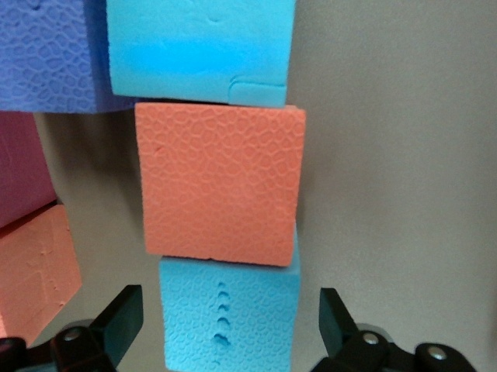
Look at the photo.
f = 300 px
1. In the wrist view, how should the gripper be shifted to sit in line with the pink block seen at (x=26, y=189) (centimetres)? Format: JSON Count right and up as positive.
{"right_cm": -11.1, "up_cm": 6.2}
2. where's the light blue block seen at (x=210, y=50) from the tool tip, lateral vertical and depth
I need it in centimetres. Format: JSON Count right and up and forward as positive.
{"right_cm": -0.3, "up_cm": 11.3, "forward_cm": -5.8}
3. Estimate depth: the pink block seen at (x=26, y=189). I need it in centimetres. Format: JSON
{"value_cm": 16.1}
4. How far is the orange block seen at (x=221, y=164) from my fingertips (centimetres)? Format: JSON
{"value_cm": 9.2}
